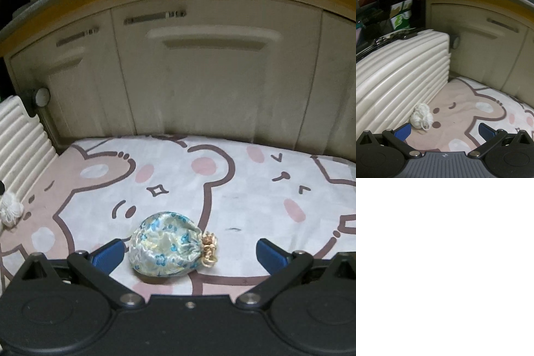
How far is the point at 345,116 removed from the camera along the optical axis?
0.275m

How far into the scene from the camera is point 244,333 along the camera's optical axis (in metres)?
0.038

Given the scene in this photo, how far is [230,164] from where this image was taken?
350mm

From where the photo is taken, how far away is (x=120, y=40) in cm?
29.5

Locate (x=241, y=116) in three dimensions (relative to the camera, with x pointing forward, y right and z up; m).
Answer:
(0.356, 0.117, 0.117)

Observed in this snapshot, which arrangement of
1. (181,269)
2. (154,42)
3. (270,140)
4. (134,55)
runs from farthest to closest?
(270,140) → (134,55) → (154,42) → (181,269)

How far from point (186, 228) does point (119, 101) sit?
0.993ft

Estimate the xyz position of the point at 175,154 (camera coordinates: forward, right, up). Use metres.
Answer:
(0.383, -0.005, 0.045)

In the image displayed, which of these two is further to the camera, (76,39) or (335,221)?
(76,39)

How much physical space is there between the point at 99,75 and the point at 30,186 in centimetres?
29.5

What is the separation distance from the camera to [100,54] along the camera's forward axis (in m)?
0.322

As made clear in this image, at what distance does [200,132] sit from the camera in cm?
40.6

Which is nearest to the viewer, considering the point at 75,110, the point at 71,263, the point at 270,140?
the point at 71,263

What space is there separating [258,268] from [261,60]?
307 mm

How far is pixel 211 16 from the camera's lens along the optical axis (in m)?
0.236

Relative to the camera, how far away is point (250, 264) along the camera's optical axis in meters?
0.218

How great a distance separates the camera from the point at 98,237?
0.270 meters

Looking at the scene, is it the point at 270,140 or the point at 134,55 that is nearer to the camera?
the point at 134,55

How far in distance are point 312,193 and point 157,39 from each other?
36.7 centimetres

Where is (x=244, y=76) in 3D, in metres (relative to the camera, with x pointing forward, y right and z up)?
(0.298, 0.109, 0.173)

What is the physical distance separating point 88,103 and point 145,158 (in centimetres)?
20.0

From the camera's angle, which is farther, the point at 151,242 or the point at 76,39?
the point at 76,39

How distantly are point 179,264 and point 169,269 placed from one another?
0.012 meters
